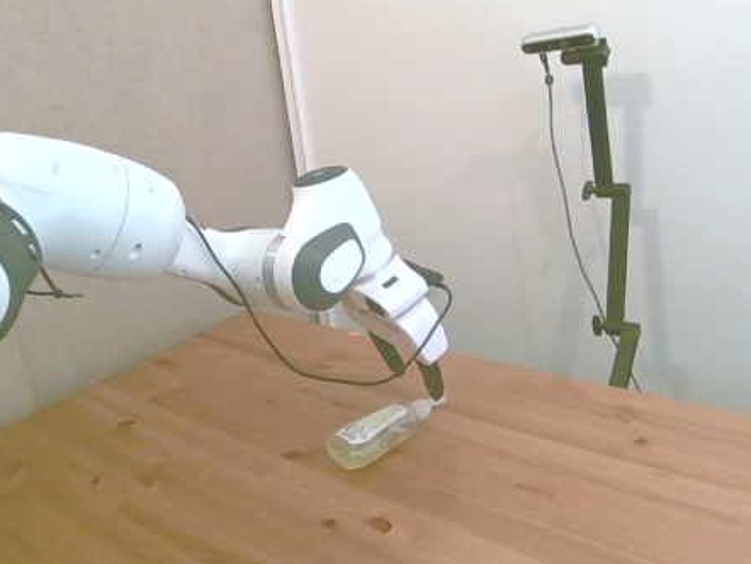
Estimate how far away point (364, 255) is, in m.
0.767
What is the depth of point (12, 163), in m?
0.494
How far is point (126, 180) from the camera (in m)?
0.562
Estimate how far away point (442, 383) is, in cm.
89.1
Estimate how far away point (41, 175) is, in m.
0.503
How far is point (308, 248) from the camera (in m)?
0.719
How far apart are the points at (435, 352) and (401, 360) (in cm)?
16.7
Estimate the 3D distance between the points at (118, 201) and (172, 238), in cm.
6.0
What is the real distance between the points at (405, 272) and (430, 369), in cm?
14.4
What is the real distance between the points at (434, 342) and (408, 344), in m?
0.039
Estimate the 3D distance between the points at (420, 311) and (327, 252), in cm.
15.0
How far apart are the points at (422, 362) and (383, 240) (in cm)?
16.7
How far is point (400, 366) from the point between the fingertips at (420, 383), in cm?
4.2
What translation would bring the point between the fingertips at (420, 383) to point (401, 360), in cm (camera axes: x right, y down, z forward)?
-2.4, -2.6, 2.6
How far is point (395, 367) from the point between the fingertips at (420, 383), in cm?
4.4
